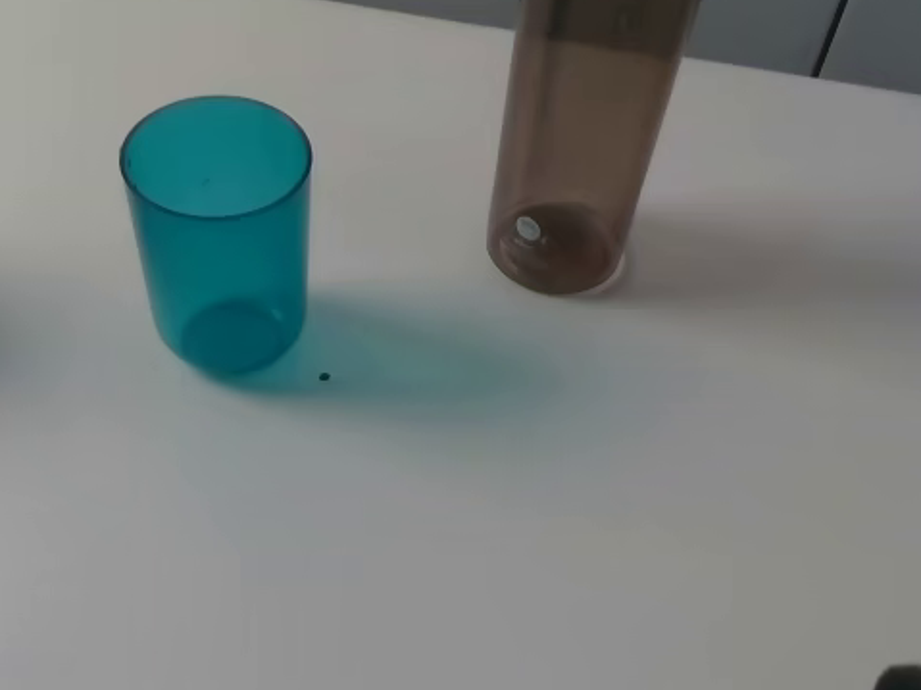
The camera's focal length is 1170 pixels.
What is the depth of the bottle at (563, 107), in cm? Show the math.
True span ≈ 6.1 cm
Edges: (507, 100), (663, 122)
Span in pixels = √((663 - 507)² + (122 - 100)²) = 158 px
Depth = focal length · true span / span in pixels = 1170 · 6.1 / 158 = 45.2 cm
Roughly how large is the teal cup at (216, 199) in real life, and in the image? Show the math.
True span ≈ 11.1 cm
Edges: (216, 97), (216, 377)
Span in pixels = 377 - 97 = 280 px
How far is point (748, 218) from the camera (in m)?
0.556
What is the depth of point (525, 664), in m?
0.410
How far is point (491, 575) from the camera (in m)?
0.430
